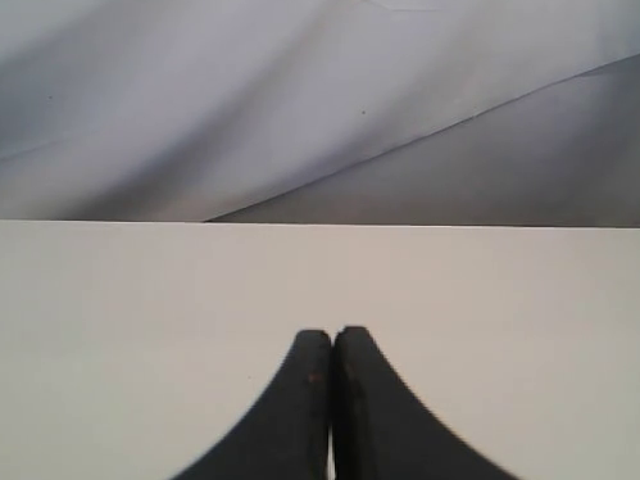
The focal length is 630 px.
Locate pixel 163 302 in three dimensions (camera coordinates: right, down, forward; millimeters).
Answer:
(-136, 54, 551)

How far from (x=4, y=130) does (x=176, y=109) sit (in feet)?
0.746

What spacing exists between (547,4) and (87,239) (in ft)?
2.295

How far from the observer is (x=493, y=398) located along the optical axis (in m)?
0.454

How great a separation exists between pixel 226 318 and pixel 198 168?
43.9cm

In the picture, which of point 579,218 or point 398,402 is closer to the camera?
point 398,402

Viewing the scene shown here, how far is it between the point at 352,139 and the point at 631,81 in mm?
444

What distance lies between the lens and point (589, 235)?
72.2 centimetres

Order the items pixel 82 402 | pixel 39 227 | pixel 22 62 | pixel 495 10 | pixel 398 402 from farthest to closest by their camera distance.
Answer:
pixel 495 10
pixel 22 62
pixel 39 227
pixel 82 402
pixel 398 402

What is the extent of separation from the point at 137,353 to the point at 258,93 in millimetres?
500

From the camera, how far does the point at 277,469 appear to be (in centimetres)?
7.0

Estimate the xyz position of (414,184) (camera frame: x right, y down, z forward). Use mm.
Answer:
(151, -89, 997)

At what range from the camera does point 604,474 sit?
393 mm

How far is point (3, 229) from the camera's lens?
67.0 cm

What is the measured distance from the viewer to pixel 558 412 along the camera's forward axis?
0.443 m

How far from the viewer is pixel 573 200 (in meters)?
1.055

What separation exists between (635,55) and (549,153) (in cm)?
18.5

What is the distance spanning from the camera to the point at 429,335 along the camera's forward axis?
1.716 feet

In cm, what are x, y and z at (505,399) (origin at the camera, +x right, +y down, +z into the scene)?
(13.3, 11.4, 45.3)

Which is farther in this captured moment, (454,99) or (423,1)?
(454,99)

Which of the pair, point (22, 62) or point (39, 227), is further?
point (22, 62)

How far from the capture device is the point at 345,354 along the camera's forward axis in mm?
103

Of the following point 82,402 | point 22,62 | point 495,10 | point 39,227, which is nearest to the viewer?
point 82,402
